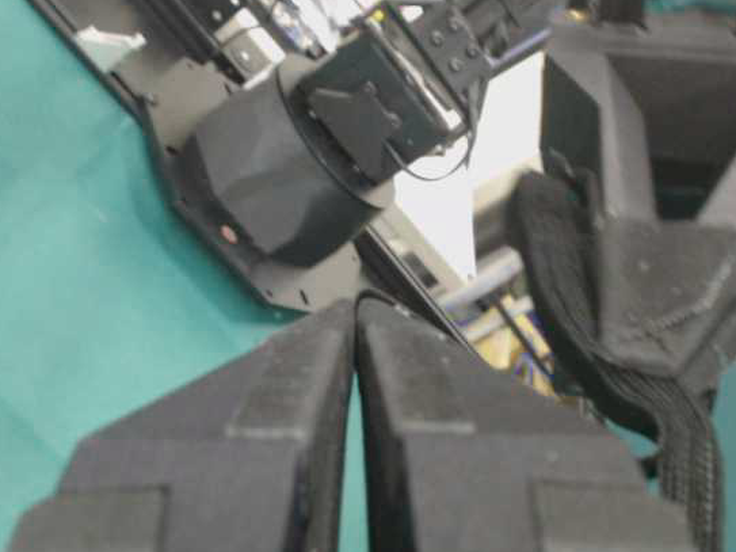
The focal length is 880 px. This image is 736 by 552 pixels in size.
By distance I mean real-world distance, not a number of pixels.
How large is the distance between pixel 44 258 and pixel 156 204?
0.12 m

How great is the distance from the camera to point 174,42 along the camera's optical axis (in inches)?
28.26

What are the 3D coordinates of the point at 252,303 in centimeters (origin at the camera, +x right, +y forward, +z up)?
(-7.7, 58.5, -1.8)

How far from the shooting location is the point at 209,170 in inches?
23.35

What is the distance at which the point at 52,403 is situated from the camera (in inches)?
15.64

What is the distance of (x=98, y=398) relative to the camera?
42.2 cm

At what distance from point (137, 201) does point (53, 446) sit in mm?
196

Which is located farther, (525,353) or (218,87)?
(525,353)

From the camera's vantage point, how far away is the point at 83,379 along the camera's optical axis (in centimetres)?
42.1

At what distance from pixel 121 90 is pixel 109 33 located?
70mm

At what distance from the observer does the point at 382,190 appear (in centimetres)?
62.7

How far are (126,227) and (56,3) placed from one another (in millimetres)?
172

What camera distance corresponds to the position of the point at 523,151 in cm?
338.8

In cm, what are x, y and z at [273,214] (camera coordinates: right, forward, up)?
(-6.4, 58.7, 4.1)

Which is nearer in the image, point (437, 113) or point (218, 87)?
point (437, 113)

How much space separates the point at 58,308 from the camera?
43.3 cm

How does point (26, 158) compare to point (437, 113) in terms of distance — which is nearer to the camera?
point (26, 158)

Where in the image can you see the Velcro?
(563, 289)
